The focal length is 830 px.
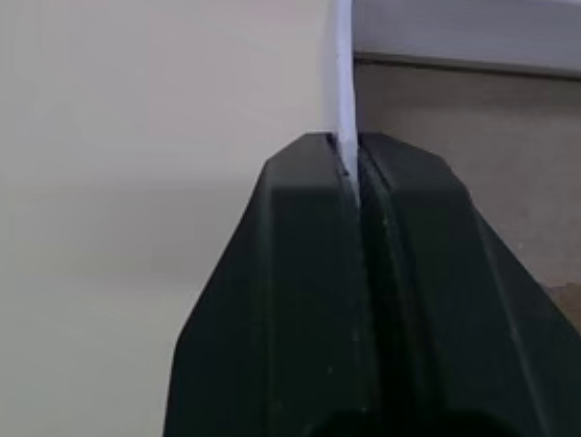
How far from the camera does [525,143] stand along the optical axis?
114mm

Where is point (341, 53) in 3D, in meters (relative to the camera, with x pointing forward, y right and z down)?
(0.093, 0.006, -0.019)

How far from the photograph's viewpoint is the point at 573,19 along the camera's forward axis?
10.8 centimetres

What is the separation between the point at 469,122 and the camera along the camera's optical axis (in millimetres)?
114

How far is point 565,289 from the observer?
108mm

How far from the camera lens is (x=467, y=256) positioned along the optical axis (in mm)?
69

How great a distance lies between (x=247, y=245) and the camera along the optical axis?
0.242ft

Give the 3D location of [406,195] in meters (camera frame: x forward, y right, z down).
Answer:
(0.075, 0.010, -0.002)

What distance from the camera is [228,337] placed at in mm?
66

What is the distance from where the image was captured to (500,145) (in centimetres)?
11.3

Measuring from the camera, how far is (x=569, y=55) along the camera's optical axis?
11.5 cm

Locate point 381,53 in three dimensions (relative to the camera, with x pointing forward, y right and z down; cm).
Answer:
(11.4, 1.3, -2.3)

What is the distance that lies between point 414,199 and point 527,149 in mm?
45
